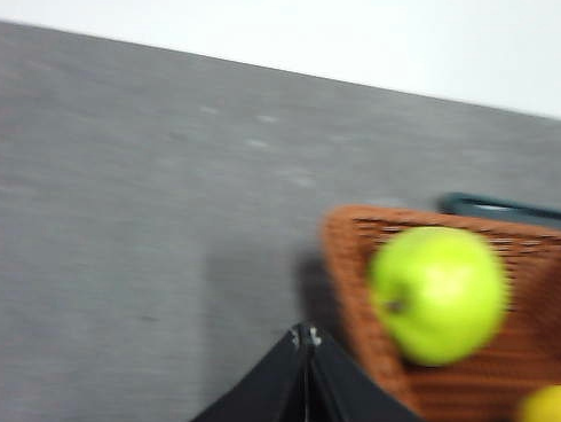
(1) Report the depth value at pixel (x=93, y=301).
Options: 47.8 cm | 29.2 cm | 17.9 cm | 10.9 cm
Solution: 29.2 cm
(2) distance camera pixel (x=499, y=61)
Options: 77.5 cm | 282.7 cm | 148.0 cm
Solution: 77.5 cm
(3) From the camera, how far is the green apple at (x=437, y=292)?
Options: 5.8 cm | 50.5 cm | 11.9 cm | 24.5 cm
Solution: 24.5 cm
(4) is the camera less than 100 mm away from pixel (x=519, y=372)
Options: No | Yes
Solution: No
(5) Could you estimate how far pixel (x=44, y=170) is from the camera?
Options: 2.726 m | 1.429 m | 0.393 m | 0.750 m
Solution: 0.393 m
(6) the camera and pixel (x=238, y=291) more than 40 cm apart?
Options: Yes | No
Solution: No
